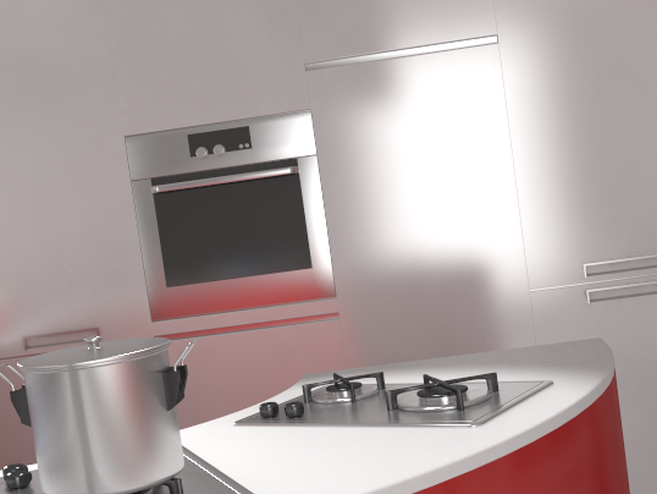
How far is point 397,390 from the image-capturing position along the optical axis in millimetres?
1716

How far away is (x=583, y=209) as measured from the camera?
3.37m

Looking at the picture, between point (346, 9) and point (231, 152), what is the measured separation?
1.86ft

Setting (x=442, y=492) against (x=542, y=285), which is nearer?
(x=442, y=492)

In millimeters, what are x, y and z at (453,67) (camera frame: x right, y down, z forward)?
(386, -552, 3367)

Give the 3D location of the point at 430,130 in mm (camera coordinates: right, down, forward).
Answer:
(316, -361, 3380)

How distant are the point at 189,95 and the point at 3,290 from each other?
87 cm

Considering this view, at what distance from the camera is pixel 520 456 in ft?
4.83

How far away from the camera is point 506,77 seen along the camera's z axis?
3359 millimetres

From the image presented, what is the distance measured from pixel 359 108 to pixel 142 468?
2.25m

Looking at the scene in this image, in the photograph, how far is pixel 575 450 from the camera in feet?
5.27

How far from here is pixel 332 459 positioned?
1468 mm

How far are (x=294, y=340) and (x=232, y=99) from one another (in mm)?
784

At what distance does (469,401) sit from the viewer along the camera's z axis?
1.67 m

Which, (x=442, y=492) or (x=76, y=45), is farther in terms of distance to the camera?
(x=76, y=45)

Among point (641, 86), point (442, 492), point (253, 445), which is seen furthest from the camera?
point (641, 86)

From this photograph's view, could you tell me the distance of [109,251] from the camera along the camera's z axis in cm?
345

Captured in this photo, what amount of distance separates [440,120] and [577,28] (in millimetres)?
496

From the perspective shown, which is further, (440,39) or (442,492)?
(440,39)

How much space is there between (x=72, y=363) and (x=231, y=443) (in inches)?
18.3

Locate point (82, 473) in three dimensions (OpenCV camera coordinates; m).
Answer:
(-0.29, 0.27, 1.26)

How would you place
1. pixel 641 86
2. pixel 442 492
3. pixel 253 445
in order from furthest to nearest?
1. pixel 641 86
2. pixel 253 445
3. pixel 442 492

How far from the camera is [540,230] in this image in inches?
133
